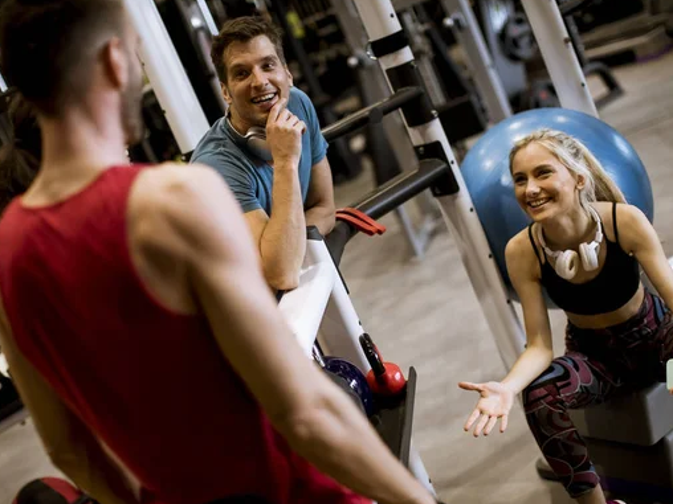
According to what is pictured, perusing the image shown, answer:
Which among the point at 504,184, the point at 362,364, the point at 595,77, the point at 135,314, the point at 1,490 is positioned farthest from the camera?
the point at 595,77

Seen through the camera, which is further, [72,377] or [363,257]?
[363,257]

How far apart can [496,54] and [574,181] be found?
441cm

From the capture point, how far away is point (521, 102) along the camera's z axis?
6153mm

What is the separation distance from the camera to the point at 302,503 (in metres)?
1.08

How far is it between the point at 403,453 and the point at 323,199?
894mm

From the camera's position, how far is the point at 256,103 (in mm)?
2005

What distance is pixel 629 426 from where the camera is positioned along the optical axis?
221 cm

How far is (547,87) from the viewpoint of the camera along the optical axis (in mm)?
6082

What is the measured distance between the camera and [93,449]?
1.13m

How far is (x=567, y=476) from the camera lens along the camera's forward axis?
2.08 m

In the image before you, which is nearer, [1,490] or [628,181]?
[628,181]

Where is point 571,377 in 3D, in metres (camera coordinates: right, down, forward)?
(0.59, 0.32, 2.12)

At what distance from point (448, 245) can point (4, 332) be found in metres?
4.15

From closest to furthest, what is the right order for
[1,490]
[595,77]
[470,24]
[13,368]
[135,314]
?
[135,314] → [13,368] → [1,490] → [470,24] → [595,77]

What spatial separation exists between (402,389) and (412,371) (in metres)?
0.10

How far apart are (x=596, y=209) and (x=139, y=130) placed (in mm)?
1438

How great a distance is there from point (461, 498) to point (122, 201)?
2.05 metres

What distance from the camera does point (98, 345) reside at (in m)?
0.92

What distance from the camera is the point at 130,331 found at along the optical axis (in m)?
0.91

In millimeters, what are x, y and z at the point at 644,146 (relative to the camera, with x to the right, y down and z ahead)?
(1902, -655, 5206)

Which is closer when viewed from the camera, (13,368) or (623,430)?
(13,368)

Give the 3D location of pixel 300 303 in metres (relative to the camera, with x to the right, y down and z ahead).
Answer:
(-0.07, 0.10, 1.62)
